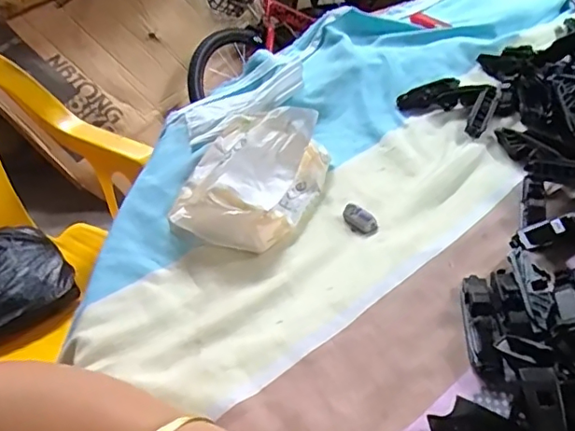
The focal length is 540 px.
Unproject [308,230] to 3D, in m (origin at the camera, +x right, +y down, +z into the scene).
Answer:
(0.017, 0.013, 0.445)

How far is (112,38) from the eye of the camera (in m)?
2.17

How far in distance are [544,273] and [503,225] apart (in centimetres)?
7.0

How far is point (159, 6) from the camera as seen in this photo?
240.6cm

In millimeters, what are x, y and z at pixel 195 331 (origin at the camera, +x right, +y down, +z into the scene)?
(-64, 81, 377)

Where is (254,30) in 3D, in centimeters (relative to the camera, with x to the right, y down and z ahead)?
(-12.9, -72.0, 210.7)

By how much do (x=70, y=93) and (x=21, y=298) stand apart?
4.093 feet

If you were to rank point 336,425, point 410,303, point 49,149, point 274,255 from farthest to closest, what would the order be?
1. point 49,149
2. point 274,255
3. point 410,303
4. point 336,425

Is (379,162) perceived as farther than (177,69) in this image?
No

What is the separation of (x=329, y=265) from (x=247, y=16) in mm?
1908

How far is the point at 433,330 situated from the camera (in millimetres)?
357

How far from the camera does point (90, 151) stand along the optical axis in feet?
5.61

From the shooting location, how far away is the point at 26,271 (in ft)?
3.32

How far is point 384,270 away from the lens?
15.52 inches

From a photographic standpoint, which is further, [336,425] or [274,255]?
[274,255]

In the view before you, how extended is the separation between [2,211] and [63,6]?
54.93 inches

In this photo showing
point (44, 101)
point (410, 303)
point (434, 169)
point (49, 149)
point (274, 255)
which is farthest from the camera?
point (49, 149)

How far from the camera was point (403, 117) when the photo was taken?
0.58m

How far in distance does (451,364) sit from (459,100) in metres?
0.34

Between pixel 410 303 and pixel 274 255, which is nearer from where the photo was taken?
pixel 410 303

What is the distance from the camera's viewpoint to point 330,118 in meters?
0.59

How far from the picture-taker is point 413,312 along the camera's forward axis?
0.37m

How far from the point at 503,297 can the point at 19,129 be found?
74.36 inches
